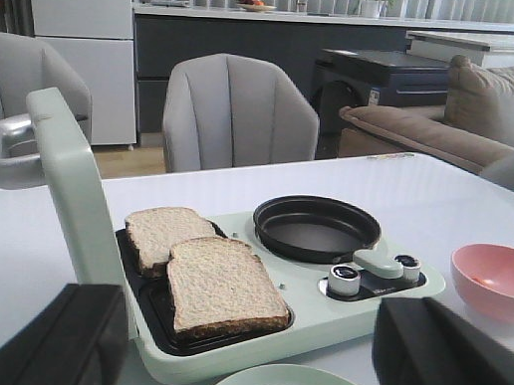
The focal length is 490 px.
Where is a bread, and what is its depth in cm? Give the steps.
Position in the image: (225, 293)
Edges: (171, 290), (270, 280)
Apparent size = sqrt((270 - 171)^2 + (290 - 280)^2) = 100 px
True size ≈ 10.3 cm
Depth = focal length * true size / apparent size = 490 * 10.3 / 100 = 50.5 cm
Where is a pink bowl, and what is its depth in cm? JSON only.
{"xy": [510, 286], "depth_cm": 63.6}
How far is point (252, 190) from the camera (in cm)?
91.9
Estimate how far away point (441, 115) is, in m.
2.07
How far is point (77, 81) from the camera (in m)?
1.62
